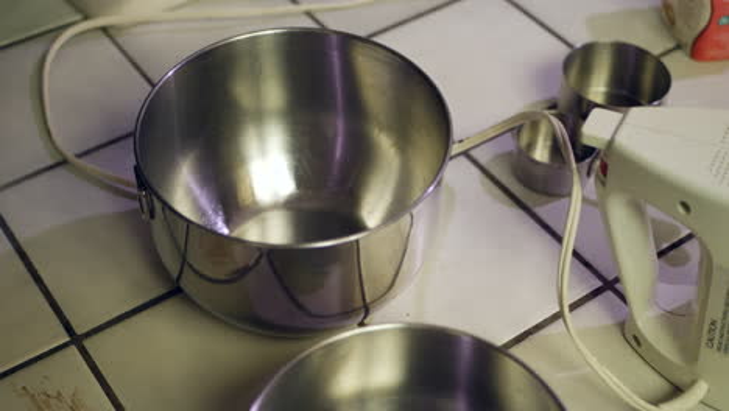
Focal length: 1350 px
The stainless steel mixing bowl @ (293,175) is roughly 0.190 meters across.
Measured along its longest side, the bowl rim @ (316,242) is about 0.174 meters.
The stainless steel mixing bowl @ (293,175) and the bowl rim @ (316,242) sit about 0.149 meters from each other.
